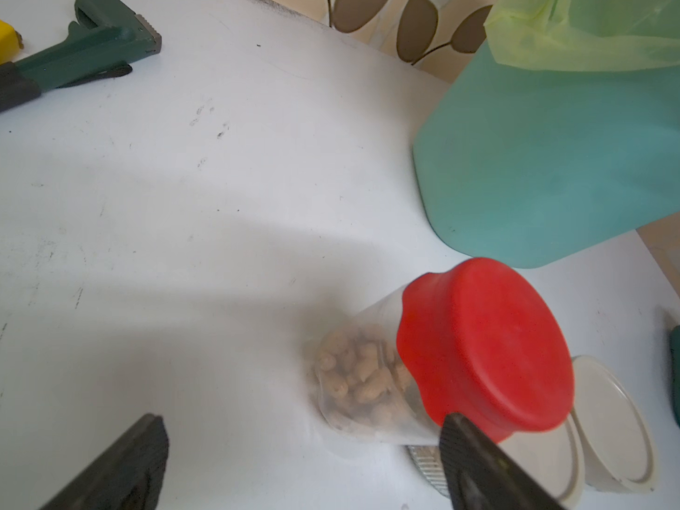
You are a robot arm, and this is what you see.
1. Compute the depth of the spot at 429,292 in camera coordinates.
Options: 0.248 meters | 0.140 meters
0.140 meters
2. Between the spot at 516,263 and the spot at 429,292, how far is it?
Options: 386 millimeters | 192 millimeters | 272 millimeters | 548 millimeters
272 millimeters
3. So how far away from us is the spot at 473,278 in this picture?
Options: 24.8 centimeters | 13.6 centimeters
13.6 centimeters
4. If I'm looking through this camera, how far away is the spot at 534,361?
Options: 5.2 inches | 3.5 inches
5.2 inches
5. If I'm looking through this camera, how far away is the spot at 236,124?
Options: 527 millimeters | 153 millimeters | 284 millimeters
284 millimeters
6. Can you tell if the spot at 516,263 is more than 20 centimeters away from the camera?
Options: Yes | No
Yes
